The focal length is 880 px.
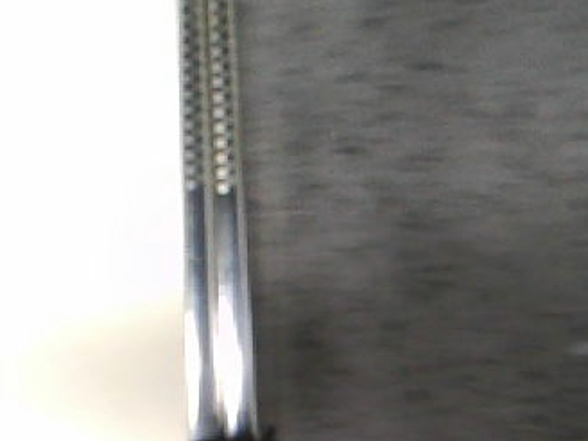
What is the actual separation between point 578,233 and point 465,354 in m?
0.035

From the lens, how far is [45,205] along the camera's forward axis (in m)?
0.198

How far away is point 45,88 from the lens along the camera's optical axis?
0.200 meters

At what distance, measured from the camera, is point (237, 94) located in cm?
19.9

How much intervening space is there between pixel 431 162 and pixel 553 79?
0.100 feet

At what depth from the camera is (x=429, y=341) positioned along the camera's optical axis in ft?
0.636

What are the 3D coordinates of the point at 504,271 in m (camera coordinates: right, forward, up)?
(0.045, 0.195, -0.011)

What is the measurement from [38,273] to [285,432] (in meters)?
0.067

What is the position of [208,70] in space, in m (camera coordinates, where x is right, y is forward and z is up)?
(-0.019, 0.198, 0.033)

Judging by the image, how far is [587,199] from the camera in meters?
0.195

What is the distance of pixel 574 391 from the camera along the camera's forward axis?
19.2 centimetres

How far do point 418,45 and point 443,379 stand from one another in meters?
0.073

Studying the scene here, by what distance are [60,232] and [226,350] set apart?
4.7 centimetres

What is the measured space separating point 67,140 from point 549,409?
0.121 m

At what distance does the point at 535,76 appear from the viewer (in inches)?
7.78

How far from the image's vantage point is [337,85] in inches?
7.83

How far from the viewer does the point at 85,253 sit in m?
0.197

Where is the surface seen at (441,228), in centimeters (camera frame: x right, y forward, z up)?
(3.2, 19.6, -0.2)
